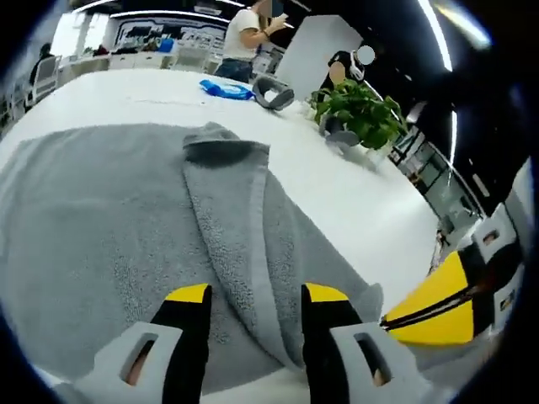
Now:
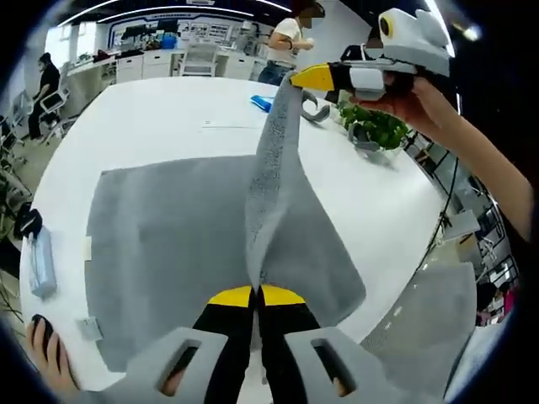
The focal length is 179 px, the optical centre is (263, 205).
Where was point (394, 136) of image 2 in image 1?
[379, 132]
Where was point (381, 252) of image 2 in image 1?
hidden
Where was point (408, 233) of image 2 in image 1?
[399, 257]
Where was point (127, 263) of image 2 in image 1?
out of view
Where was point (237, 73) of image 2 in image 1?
hidden
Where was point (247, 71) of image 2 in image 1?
hidden
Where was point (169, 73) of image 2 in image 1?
hidden
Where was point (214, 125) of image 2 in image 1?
[132, 101]
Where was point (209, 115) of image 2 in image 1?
[136, 94]
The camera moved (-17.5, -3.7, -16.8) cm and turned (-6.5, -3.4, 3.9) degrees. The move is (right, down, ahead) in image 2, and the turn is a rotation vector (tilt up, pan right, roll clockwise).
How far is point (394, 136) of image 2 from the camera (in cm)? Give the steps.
Match in image 1: (379, 132)
Lens distortion: too large to triangulate
Depth by eye ≈ 60.6 cm
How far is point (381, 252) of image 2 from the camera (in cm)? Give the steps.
Match in image 1: hidden, so can't triangulate
Depth by eye ≈ 33.5 cm
